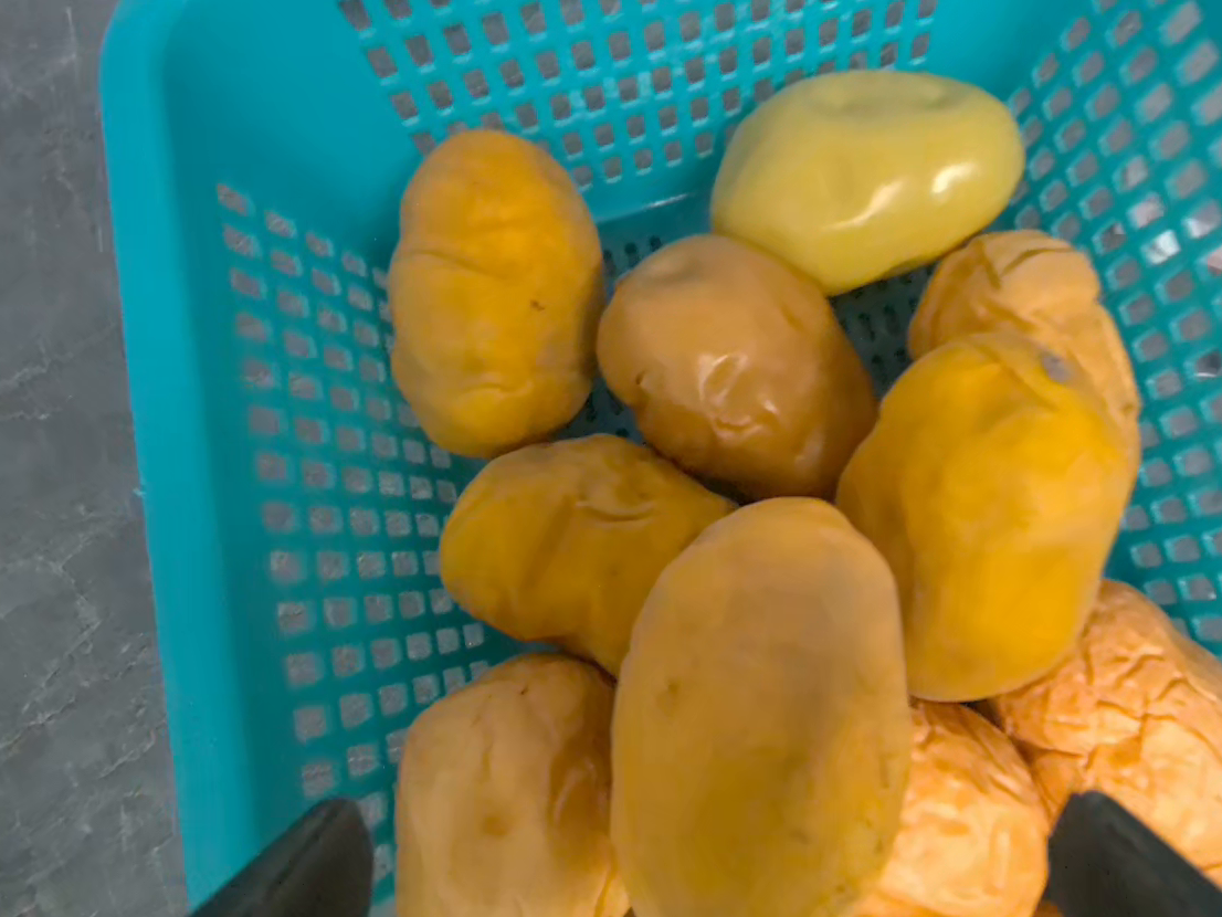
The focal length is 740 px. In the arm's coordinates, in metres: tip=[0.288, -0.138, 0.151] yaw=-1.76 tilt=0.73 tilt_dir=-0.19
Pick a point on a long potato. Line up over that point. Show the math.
Long potato: at (759, 738)
Going straight down, the gripper lands at: (706, 807)
Gap right in the picture ≈ 0.009 m
Gap up in the picture ≈ 0.011 m
Picture right, in the arm's axes = (cos(yaw), sin(yaw)) = (cos(-1.76), sin(-1.76)) = (-0.188, -0.982)
Picture up, in the arm's axes = (-sin(yaw), cos(yaw)) = (0.982, -0.188)
Move = gap right · picture right + gap up · picture up = 0.009 · (-0.188, -0.982) + 0.011 · (0.982, -0.188) = (0.009, -0.011) m
Target = tip + move = (0.288, -0.138) + (0.009, -0.011) = (0.297, -0.149) m
Distance to move = √(0.009² + (-0.011)²) = 0.014 m
Lined up already (within 0.02 m)? 0.014 < 0.02, so yes
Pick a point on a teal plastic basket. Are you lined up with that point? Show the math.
Teal plastic basket: at (144, 369)
Going straight down, the gripper lands at: (706, 807)
Gap right in the picture ≈ -0.118 m
Gap up in the picture ≈ 0.079 m
Picture right, in the arm's axes = (cos(yaw), sin(yaw)) = (cos(-1.76), sin(-1.76)) = (-0.188, -0.982)
Picture up, in the arm's axes = (-sin(yaw), cos(yaw)) = (0.982, -0.188)
Move = gap right · picture right + gap up · picture up = -0.118 · (-0.188, -0.982) + 0.079 · (0.982, -0.188) = (0.100, 0.101) m
Target = tip + move = (0.288, -0.138) + (0.100, 0.101) = (0.388, -0.037) m
Distance to move = √(0.100² + 0.101²) = 0.142 m
Lined up (within 0.02 m)? 0.142 ≥ 0.02, so no
